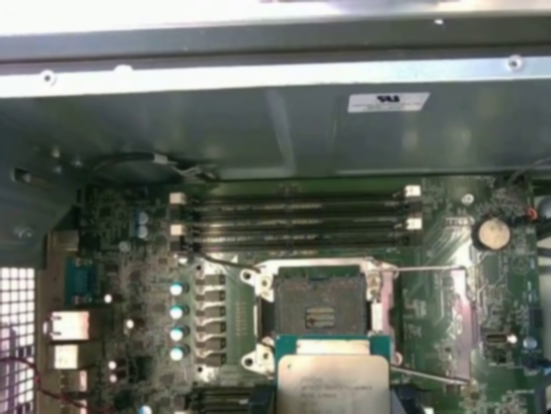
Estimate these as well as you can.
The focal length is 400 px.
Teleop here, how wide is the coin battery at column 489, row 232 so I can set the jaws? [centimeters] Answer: 2.4 cm
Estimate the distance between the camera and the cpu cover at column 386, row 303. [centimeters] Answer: 25.0 cm
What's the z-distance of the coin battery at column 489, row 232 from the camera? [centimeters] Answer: 25.6 cm
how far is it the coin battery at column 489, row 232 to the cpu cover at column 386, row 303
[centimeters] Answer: 8.1 cm
